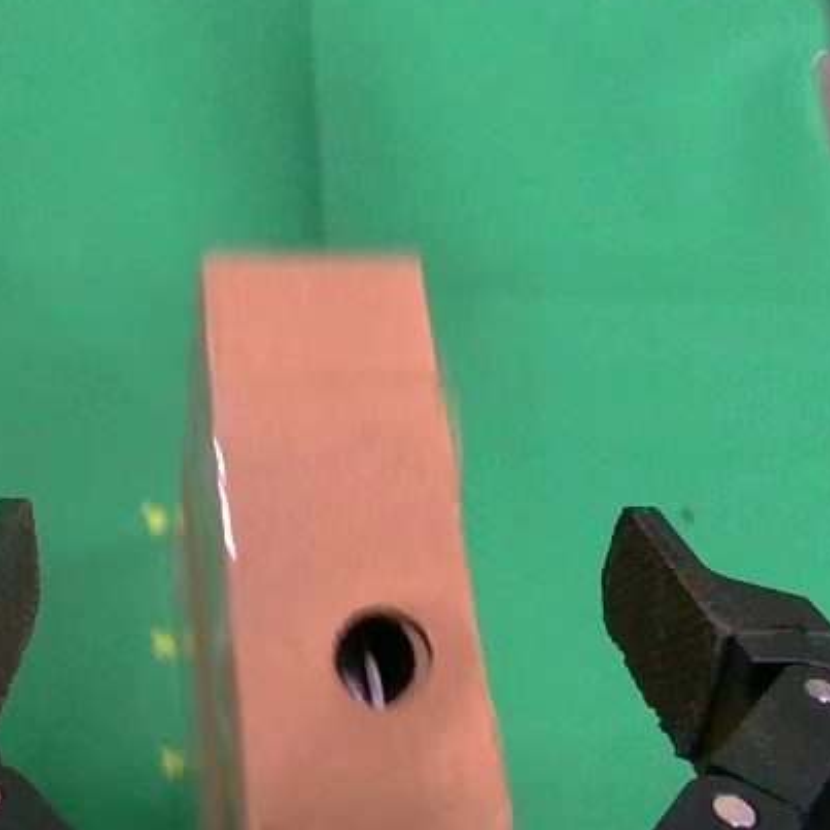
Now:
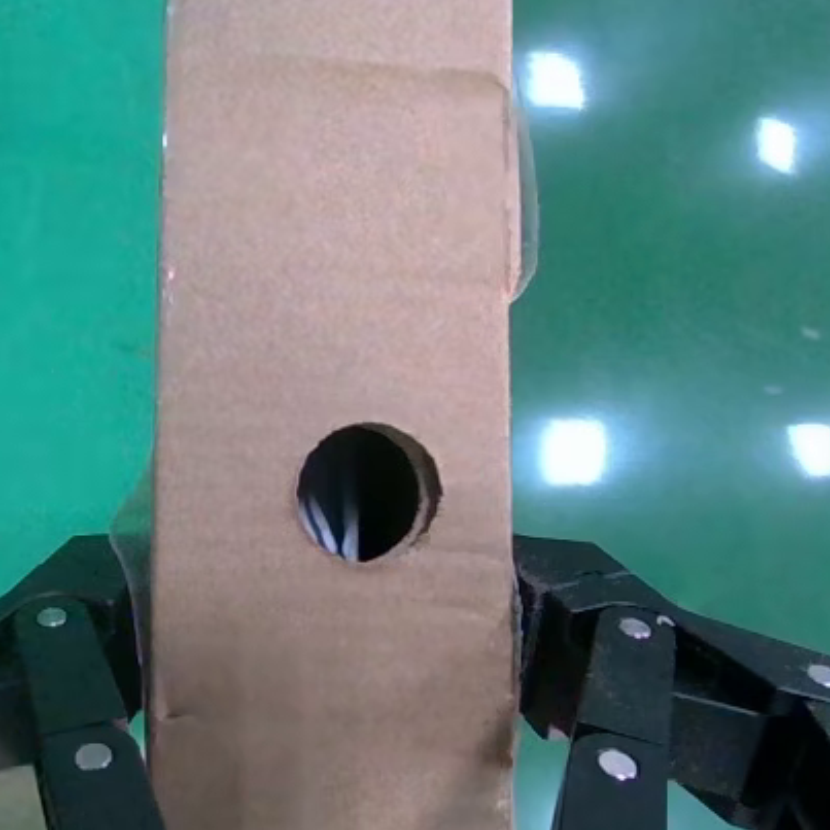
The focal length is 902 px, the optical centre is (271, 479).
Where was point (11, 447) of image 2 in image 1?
[554, 660]
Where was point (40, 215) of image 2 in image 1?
[548, 366]
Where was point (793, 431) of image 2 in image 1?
out of view
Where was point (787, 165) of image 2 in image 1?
out of view
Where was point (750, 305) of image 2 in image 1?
out of view
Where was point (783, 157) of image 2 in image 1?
out of view
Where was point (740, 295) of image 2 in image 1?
out of view
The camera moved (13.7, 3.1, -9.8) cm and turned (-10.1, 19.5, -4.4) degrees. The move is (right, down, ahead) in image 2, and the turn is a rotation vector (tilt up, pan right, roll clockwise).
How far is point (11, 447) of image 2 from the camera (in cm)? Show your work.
Match in image 1: (554, 660)
Lens distortion: small
Without the rotation = (554, 660) rotated by (10.1, -19.5, 4.4) degrees = (228, 501)
Shift in x = 228 - 11 = 217 px
Pixels from centre = 228 - 271 = -43 px
Depth = (focal length * move right - pixels from centre * move ahead) / shift = (902 * 13.7 - (-43) * (-9.8)) / 217 = (12357.4 - 421.4) / 217 = 11936 / 217 = 55.0 cm
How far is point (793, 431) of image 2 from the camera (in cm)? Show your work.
Match in image 1: out of view, so can't triangulate
Depth by eye ≈ 72.9 cm
